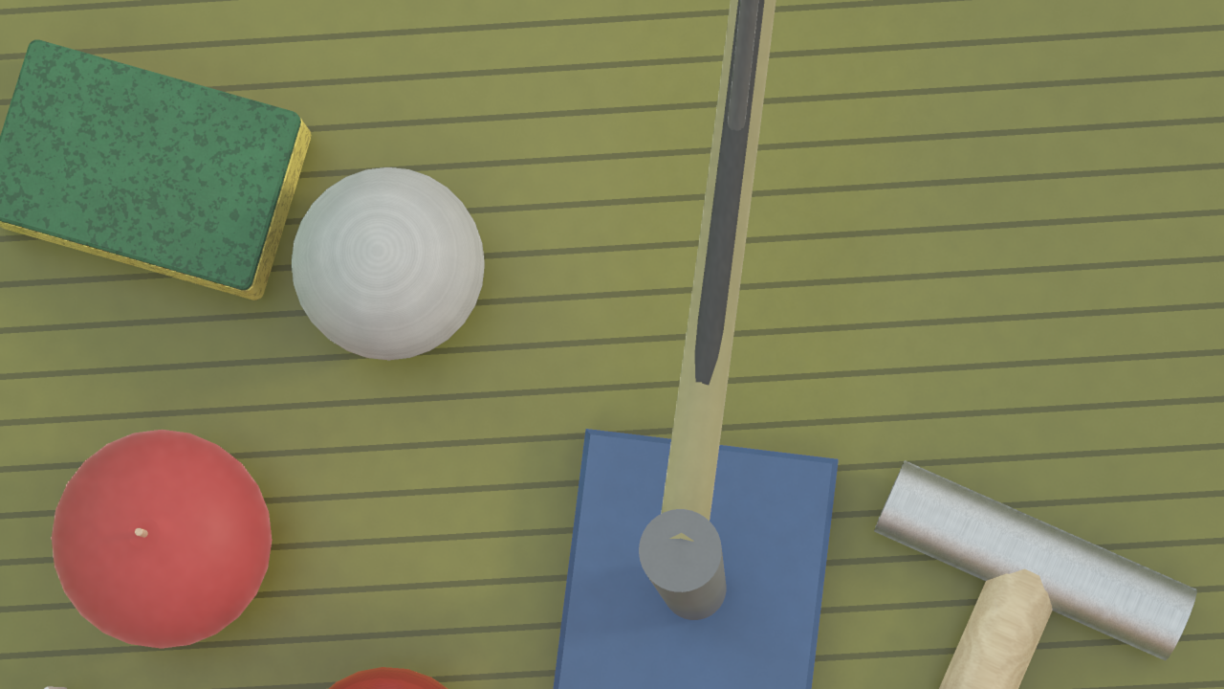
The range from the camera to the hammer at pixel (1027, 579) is 1.150 m.
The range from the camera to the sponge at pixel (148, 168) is 1.169 m.
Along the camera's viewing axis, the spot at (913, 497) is 1.154 m out.
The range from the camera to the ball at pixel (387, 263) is 1.129 m.
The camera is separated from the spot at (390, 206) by 1.135 m.
